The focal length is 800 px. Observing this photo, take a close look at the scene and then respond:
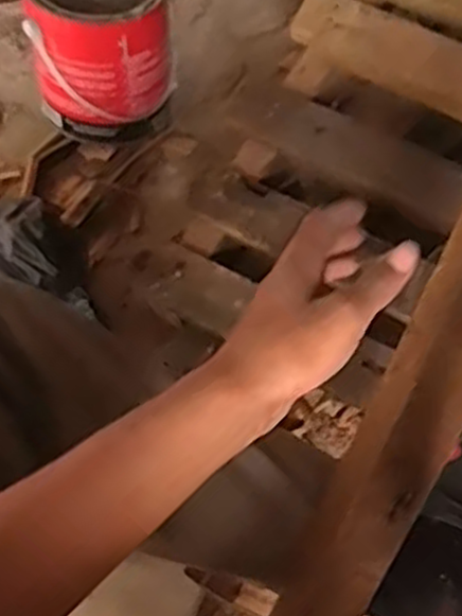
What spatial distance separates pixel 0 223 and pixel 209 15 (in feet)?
1.541

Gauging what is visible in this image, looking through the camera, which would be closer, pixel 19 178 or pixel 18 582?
pixel 18 582

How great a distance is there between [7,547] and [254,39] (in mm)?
865

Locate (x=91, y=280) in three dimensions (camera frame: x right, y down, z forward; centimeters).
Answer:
(-15.3, -2.7, 93.3)

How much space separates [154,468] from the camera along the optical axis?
0.384 meters

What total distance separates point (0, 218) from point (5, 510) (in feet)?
1.585

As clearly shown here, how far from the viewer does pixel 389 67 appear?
0.848 meters

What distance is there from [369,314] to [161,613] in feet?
1.459

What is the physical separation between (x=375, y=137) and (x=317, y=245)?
0.408 m

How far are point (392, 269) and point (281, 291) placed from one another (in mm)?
65

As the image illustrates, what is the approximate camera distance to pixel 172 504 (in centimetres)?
39.4

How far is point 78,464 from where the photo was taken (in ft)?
1.240

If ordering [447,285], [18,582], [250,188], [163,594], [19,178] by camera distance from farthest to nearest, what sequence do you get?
[19,178]
[250,188]
[163,594]
[447,285]
[18,582]

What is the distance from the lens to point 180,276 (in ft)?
2.688

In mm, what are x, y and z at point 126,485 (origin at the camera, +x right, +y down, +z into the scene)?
(-49, 84, 380)

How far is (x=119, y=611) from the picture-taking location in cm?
74.5

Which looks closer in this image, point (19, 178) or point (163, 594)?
point (163, 594)

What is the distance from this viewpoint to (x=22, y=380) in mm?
515

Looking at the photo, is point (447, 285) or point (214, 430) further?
point (447, 285)

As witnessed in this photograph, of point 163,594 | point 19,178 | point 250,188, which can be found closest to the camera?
point 163,594

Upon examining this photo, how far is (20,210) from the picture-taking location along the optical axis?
2.632 ft

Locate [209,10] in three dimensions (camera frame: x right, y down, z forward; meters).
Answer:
(-0.023, -0.381, 1.116)

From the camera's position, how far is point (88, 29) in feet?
2.903
